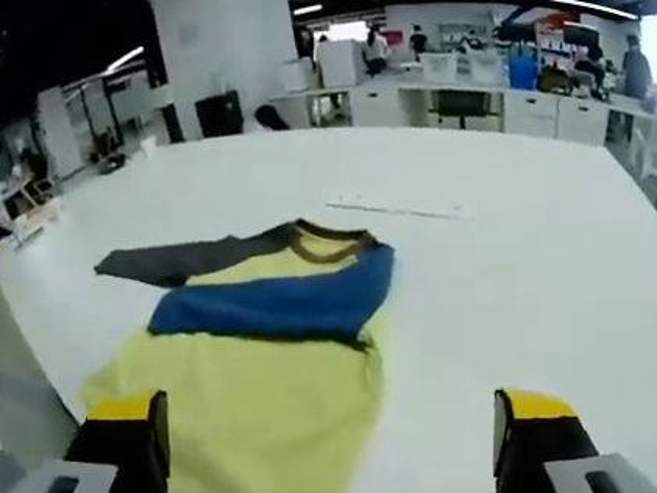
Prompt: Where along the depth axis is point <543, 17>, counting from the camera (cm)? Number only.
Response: 422.4

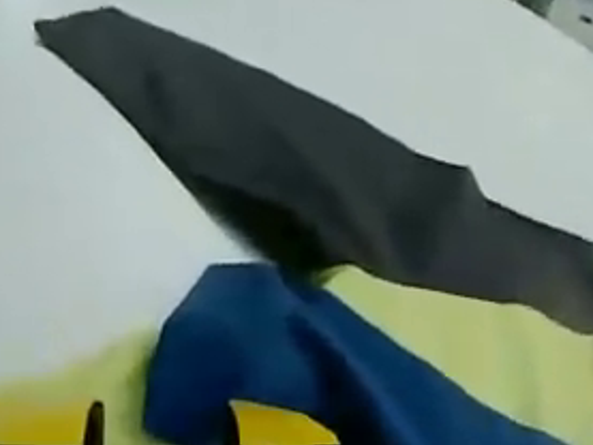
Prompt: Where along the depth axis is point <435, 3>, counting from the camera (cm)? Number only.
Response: 59.5

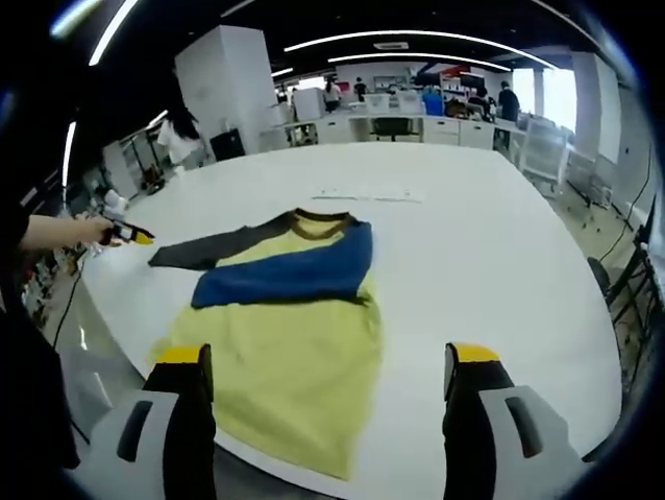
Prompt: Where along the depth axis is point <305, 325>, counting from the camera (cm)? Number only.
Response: 29.2

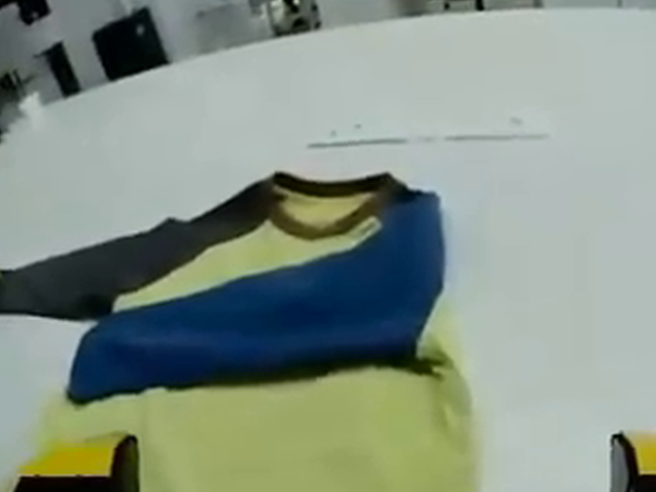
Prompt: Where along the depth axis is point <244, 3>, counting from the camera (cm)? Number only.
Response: 315.4

